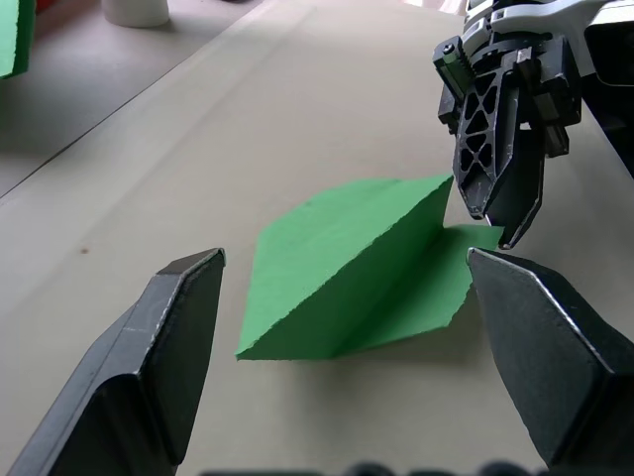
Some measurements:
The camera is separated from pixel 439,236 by 203 millimetres.
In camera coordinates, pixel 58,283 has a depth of 179 millimetres.
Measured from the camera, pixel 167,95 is 320 millimetres away.
